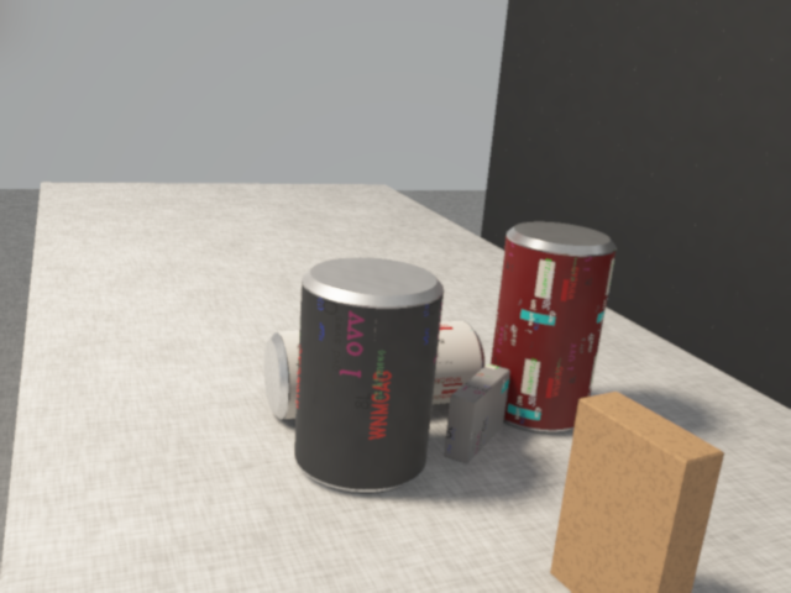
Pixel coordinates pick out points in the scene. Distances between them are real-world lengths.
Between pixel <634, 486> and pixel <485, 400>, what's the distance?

roughly 14.9 cm

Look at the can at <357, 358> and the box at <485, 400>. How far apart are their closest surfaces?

roughly 1.2 cm

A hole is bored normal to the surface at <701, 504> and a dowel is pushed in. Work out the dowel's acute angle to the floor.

roughly 0 deg

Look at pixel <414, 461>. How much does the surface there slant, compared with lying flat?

roughly 90 deg

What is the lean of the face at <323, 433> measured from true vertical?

roughly 0 deg

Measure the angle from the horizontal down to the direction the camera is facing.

roughly 18 deg

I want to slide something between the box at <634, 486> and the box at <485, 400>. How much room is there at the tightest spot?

roughly 9.5 cm

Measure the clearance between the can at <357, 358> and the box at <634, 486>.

roughly 9.0 cm

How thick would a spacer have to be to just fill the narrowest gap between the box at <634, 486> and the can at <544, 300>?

roughly 12.2 cm

